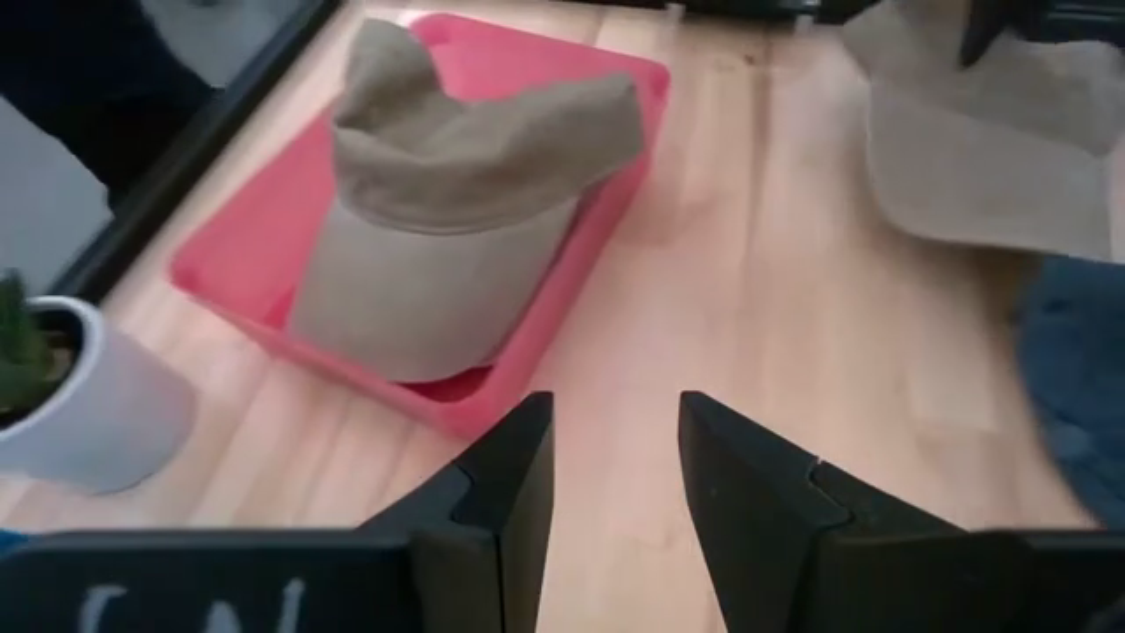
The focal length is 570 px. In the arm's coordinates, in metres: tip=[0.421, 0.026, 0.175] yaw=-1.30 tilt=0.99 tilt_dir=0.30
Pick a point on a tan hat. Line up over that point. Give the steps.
Tan hat: at (985, 143)
Spot straight below the gripper: (608, 606)
Gap right in the picture ≈ 0.237 m
Gap up in the picture ≈ 0.240 m
Picture right, in the arm's axes = (cos(yaw), sin(yaw)) = (cos(-1.30), sin(-1.30)) = (0.267, -0.964)
Picture up, in the arm's axes = (-sin(yaw), cos(yaw)) = (0.964, 0.267)
Move = gap right * picture right + gap up * picture up = 0.237 * (0.267, -0.964) + 0.240 * (0.964, 0.267) = (0.295, -0.164) m
Target = tip + move = (0.421, 0.026) + (0.295, -0.164) = (0.716, -0.138) m
Length of the move = sqrt(0.295^2 + (-0.164)^2) = 0.338 m
Lined up before the move (within 0.02 m)? 0.338 >= 0.02, so no
